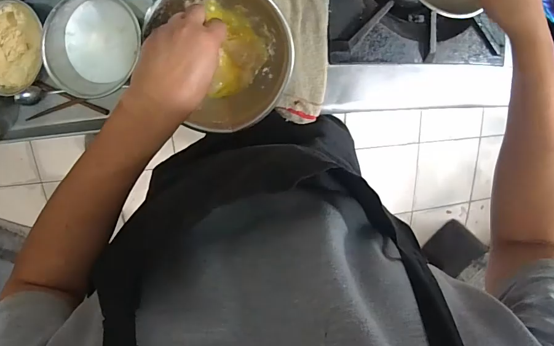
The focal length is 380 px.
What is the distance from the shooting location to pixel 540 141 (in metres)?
0.297

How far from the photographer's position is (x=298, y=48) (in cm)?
46.7

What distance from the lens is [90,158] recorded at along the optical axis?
1.052 ft

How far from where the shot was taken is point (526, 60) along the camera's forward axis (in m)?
0.291

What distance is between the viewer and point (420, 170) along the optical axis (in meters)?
1.431

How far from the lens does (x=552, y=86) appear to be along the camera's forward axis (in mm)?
288

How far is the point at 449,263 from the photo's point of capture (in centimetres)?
152.1

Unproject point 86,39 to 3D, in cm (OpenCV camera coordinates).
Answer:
(-23.4, -16.5, 40.4)

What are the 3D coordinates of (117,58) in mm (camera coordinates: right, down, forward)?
(-192, -138, 416)

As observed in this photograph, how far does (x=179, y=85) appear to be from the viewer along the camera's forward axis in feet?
1.121

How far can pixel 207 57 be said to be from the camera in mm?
349

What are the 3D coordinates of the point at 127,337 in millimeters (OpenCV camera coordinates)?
(-82, 92, 185)
